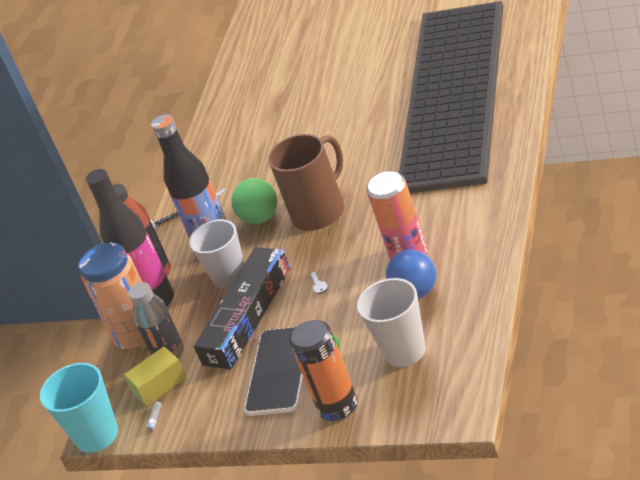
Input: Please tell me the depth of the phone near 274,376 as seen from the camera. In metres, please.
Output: 2.21
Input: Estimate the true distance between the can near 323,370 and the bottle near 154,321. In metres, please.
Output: 0.29
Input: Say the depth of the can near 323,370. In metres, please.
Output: 2.07
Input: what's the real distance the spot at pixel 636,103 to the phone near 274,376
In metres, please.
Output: 1.63
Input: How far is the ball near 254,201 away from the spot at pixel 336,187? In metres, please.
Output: 0.12
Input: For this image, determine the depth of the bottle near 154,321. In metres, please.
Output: 2.26
